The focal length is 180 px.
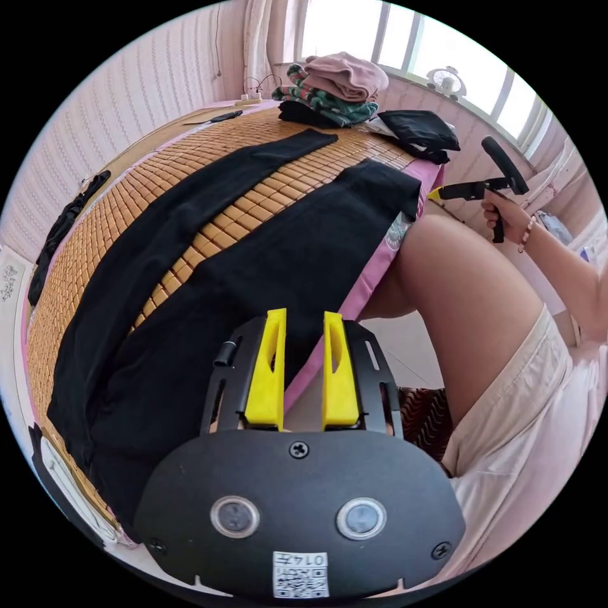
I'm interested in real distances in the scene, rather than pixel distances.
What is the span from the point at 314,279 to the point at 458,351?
20.6 centimetres

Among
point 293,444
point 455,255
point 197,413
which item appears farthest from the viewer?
point 455,255

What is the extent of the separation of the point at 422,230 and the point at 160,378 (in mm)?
458

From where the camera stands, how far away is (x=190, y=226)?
232 millimetres

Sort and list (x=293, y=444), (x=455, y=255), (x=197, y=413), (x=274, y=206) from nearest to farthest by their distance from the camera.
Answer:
(x=293, y=444), (x=197, y=413), (x=455, y=255), (x=274, y=206)

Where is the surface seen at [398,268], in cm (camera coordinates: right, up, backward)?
(16.9, 7.5, -29.2)

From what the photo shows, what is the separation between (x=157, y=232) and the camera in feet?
0.742

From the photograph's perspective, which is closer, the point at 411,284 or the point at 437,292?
the point at 437,292

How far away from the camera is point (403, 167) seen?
14.02 inches

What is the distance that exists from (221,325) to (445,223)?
1.284 feet

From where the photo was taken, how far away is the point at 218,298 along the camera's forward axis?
7.63 inches

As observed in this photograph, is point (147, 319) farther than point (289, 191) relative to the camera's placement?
No

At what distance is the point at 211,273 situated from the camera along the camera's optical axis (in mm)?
201

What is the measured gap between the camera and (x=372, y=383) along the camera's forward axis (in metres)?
0.073

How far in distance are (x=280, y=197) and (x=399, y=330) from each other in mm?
804

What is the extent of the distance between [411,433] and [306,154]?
66.5cm

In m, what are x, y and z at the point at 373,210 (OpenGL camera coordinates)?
(0.117, 0.171, -0.265)

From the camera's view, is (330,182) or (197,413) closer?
(197,413)

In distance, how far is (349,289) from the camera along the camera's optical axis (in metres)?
0.216

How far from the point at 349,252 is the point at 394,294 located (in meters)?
0.164

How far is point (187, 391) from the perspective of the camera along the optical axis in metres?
0.161

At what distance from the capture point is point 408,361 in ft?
2.503

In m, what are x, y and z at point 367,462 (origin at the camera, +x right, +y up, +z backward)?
(0.019, -0.047, -0.041)
